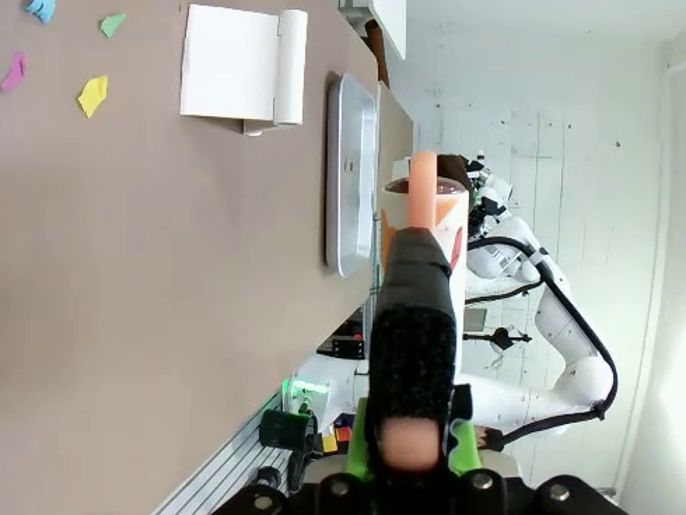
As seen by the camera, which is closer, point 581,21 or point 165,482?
point 165,482

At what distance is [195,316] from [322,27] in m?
0.537

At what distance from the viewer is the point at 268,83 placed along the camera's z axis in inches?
17.29

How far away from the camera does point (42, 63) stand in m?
0.254

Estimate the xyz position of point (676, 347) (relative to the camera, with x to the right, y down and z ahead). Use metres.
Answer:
(2.353, 0.641, 3.012)

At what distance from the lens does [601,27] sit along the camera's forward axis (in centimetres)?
324.6

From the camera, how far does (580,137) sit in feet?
11.799

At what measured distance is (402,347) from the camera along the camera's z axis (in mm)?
98

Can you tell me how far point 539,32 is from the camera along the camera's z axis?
3.559m

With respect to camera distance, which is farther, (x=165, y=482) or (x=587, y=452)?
(x=587, y=452)

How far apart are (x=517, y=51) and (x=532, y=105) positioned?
462 millimetres

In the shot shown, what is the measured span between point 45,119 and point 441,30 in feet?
13.282

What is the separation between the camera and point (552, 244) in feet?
12.347

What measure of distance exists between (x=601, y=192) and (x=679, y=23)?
1.473m

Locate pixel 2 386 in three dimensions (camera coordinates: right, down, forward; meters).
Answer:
(-0.197, 0.073, 0.239)

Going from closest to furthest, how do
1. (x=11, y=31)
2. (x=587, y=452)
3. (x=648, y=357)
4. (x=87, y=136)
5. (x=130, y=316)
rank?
1. (x=11, y=31)
2. (x=87, y=136)
3. (x=130, y=316)
4. (x=648, y=357)
5. (x=587, y=452)

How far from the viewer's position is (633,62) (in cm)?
336.6
